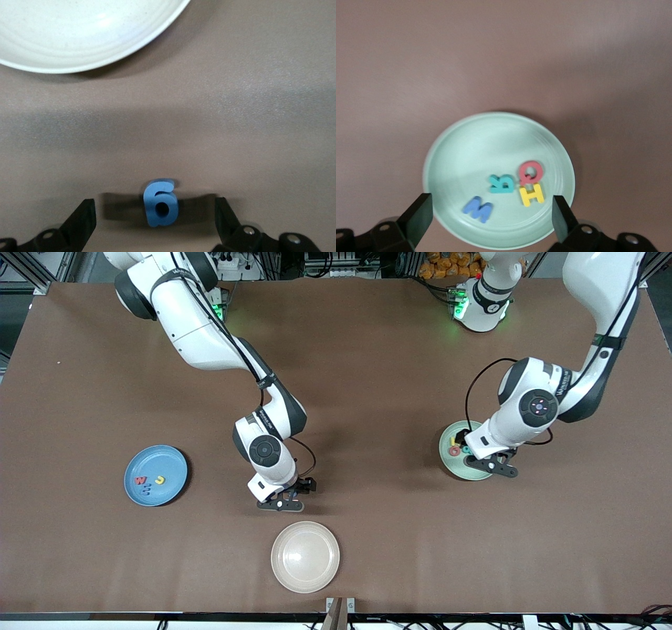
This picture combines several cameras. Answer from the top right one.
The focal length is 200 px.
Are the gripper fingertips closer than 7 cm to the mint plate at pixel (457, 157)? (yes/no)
no
